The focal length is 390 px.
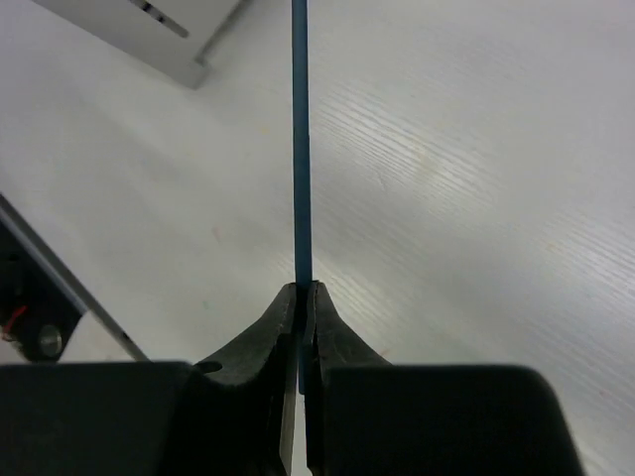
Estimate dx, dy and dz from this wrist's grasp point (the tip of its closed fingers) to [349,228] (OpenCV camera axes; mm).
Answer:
(25, -27, 107)

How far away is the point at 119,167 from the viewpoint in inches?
13.42

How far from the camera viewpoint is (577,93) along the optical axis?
20.7 centimetres

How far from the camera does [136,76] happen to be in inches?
13.24

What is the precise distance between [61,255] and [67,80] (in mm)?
168

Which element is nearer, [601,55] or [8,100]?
[601,55]

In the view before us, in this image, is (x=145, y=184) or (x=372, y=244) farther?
(x=145, y=184)

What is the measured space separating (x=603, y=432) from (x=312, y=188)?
213mm

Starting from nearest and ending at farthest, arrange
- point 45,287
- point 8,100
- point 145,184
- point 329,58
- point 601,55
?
point 601,55
point 329,58
point 145,184
point 45,287
point 8,100

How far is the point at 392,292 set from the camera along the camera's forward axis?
244 mm

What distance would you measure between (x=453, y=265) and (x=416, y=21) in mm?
153

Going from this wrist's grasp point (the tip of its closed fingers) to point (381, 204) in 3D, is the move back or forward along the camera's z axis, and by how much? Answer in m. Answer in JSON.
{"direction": "forward", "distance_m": 0.099}

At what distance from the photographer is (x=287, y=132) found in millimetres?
276

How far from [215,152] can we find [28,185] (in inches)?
9.17

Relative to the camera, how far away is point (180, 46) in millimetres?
270

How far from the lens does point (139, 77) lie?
33.5cm

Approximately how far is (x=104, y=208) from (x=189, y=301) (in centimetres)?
12.4

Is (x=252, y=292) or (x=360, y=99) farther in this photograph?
(x=252, y=292)

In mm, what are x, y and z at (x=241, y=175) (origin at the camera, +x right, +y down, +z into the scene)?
(-58, -49, 291)

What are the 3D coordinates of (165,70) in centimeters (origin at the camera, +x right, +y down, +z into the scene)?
(-11.1, -12.2, 27.9)

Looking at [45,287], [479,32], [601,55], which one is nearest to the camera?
[601,55]

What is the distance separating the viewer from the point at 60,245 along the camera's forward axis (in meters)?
0.369

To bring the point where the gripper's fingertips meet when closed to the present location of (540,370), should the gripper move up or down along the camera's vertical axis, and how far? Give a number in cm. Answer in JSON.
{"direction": "down", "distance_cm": 5.1}

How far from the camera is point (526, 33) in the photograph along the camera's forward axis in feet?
0.714

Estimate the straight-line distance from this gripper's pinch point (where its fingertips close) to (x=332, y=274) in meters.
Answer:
0.112

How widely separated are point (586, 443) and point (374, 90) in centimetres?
23.2

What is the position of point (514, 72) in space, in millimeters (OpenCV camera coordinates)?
(110, -95, 220)
